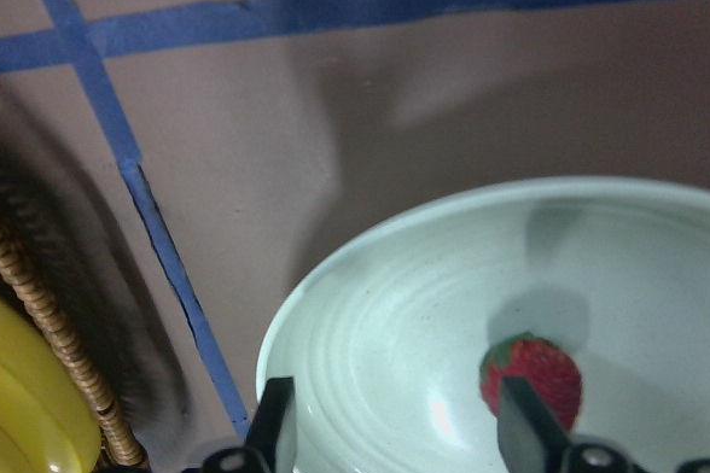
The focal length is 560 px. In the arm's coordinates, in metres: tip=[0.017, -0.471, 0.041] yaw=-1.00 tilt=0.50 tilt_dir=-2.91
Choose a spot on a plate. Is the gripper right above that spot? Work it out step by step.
Plate: at (372, 339)
Where the gripper would land: (412, 313)
Error right in the picture ≈ -0.014 m
Error up in the picture ≈ -0.014 m
Picture right, in the arm's axes = (cos(yaw), sin(yaw)) = (cos(-1.00), sin(-1.00)) = (0.540, -0.841)
Picture up, in the arm's axes = (-sin(yaw), cos(yaw)) = (0.841, 0.540)
Move = error right · picture right + error up · picture up = -0.014 · (0.540, -0.841) + (-0.014) · (0.841, 0.540) = (-0.019, 0.004) m
Target = tip + move = (0.017, -0.471) + (-0.019, 0.004) = (-0.002, -0.467) m
Length of the move = √((-0.019)² + 0.004²) = 0.019 m
Lined up (within 0.02 m)? 0.019 < 0.02, so yes
